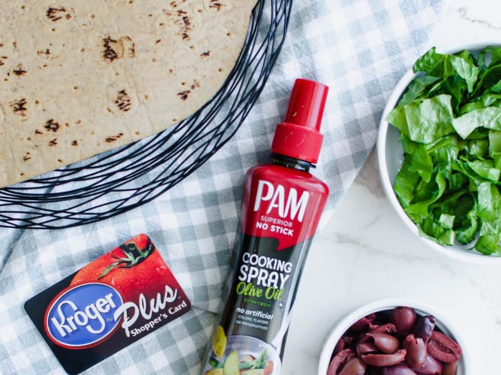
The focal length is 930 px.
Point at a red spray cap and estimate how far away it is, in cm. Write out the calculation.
Position in the image: (302, 122)
Edge pixels: (293, 157), (312, 81)
Span in pixels = sqrt((312 - 293)^2 + (157 - 81)^2) = 78 px
True span: about 4.4 cm
Distance = focal length * true span / span in pixels = 930 * 4.4 / 78 = 52.5 cm
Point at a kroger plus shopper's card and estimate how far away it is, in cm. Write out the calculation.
Position in the image: (108, 304)
Edge pixels: (45, 340), (171, 271)
Span in pixels = sqrt((171 - 45)^2 + (340 - 271)^2) = 144 px
True span: about 8.6 cm
Distance = focal length * true span / span in pixels = 930 * 8.6 / 144 = 55.5 cm
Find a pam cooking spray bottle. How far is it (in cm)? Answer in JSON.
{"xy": [267, 262], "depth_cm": 53.1}
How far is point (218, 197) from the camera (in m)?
0.561
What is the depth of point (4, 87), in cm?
49.4
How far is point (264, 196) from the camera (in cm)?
52.6
